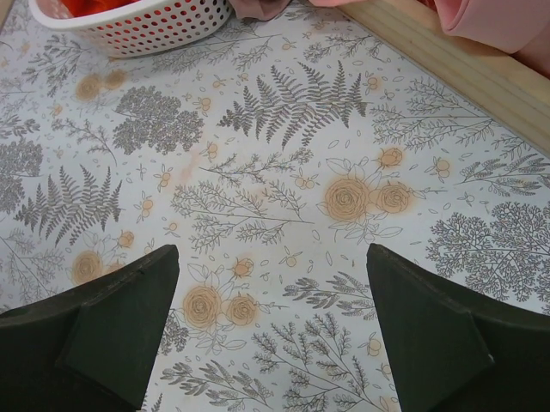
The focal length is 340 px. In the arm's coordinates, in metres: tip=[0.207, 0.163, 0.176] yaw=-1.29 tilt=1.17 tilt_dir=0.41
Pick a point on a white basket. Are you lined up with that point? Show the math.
White basket: at (142, 27)
Going straight down, the gripper lands at: (324, 279)
Offset right in the image ~ -0.176 m
Offset up in the image ~ 0.261 m
Image right, in the arm's axes = (cos(yaw), sin(yaw)) = (cos(-1.29), sin(-1.29)) = (0.277, -0.961)
Image up, in the arm's axes = (-sin(yaw), cos(yaw)) = (0.961, 0.277)
Move = offset right * image right + offset up * image up = -0.176 * (0.277, -0.961) + 0.261 * (0.961, 0.277) = (0.202, 0.241) m
Goal = tip + move = (0.207, 0.163) + (0.202, 0.241) = (0.409, 0.404) m
Length of the move = sqrt(0.202**2 + 0.241**2) = 0.314 m
Lined up (within 0.02 m)? 0.314 >= 0.02, so no
